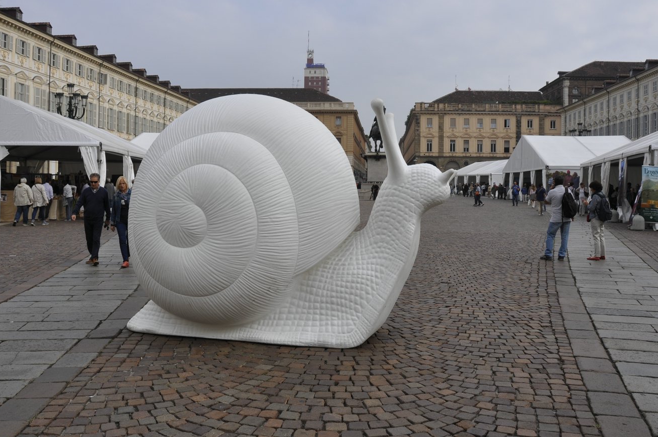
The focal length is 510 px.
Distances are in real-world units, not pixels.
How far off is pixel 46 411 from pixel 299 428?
1605 mm

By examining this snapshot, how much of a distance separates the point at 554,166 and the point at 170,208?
24841 mm

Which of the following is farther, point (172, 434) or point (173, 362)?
point (173, 362)

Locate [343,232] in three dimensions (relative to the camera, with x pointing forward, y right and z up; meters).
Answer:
(4.42, 0.13, -0.12)

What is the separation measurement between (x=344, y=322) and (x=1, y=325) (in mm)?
3489

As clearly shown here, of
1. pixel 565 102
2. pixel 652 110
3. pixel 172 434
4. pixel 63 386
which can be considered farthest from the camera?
pixel 565 102

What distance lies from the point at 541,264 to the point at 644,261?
2.08 metres

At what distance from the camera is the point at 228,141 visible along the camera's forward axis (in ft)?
13.6

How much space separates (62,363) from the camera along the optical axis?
416 cm

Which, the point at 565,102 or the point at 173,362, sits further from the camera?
the point at 565,102

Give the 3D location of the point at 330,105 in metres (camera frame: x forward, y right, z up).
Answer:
(75.94, 0.30, 16.76)

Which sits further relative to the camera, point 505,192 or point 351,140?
point 351,140

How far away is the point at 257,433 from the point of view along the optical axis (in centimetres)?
296

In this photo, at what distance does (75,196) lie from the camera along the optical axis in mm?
20882

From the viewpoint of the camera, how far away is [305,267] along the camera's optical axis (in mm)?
4311

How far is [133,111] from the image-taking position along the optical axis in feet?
161

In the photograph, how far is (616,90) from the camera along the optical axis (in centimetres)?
5383

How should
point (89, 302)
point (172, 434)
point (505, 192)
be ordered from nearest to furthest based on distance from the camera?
1. point (172, 434)
2. point (89, 302)
3. point (505, 192)

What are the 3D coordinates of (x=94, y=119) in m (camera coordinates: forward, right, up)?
(43.18, -19.46, 8.22)

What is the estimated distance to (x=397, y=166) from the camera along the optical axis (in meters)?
4.31

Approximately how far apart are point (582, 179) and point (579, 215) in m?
4.50

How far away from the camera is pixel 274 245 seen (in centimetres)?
408

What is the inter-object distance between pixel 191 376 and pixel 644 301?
17.8ft
